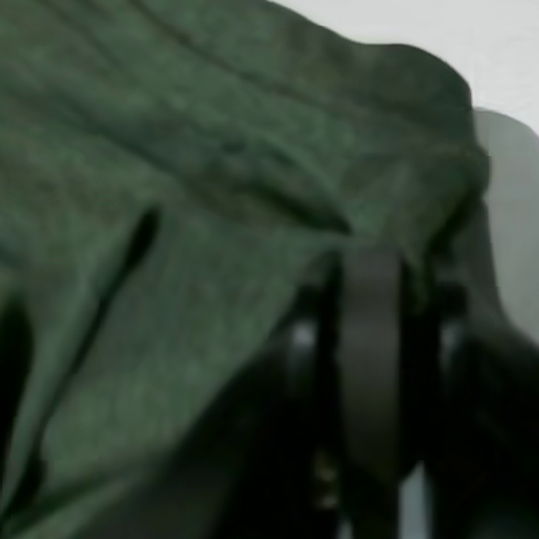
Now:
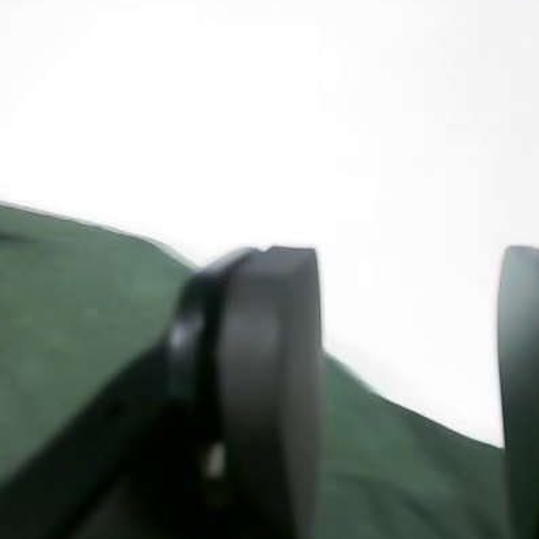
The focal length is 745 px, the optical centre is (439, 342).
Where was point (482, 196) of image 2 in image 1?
out of view
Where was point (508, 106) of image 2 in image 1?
out of view
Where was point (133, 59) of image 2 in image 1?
out of view
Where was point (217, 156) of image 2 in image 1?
out of view
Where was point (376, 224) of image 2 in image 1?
out of view
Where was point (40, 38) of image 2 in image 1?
out of view
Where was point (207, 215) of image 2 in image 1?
out of view
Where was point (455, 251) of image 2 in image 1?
out of view
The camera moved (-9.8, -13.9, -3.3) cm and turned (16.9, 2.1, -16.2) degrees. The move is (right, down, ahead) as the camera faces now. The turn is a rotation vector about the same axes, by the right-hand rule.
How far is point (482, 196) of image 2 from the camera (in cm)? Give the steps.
Same point in image 1: out of view, so can't triangulate
Depth ≈ 34.5 cm
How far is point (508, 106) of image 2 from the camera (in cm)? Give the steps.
Same point in image 1: out of view, so can't triangulate
Depth ≈ 36.1 cm
